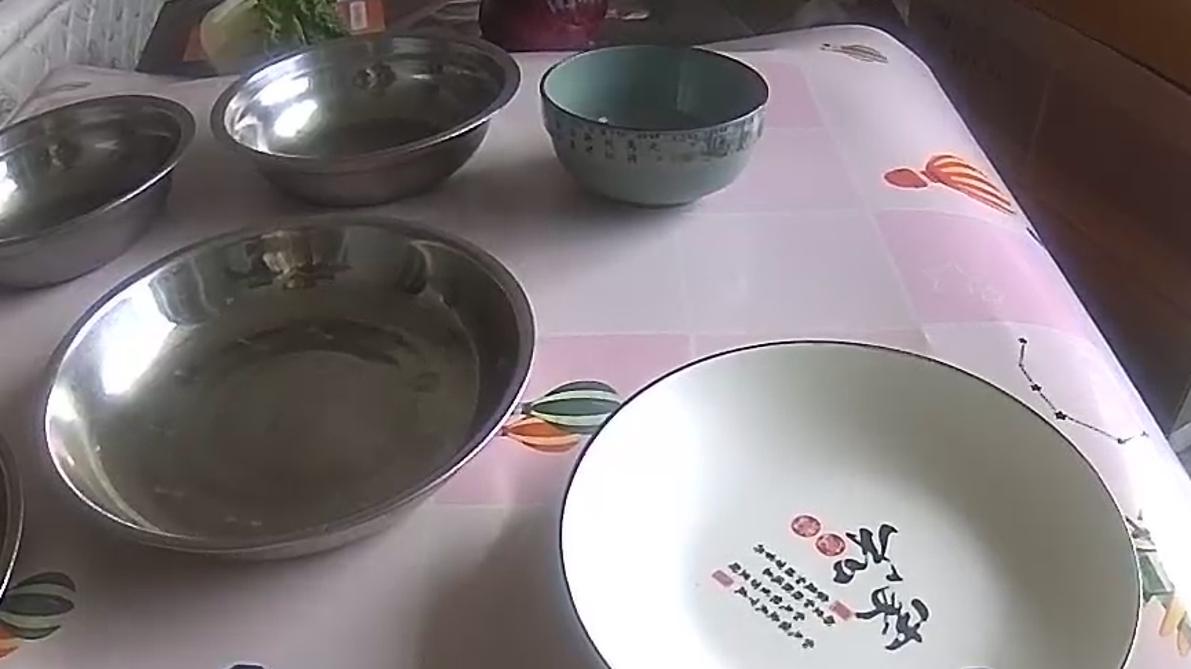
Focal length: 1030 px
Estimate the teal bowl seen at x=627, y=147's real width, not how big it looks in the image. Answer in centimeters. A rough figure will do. 11cm
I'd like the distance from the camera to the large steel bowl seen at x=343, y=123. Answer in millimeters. 571mm
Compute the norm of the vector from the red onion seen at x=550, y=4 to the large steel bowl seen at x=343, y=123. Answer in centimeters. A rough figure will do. 25cm
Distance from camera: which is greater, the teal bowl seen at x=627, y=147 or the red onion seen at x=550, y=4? the red onion
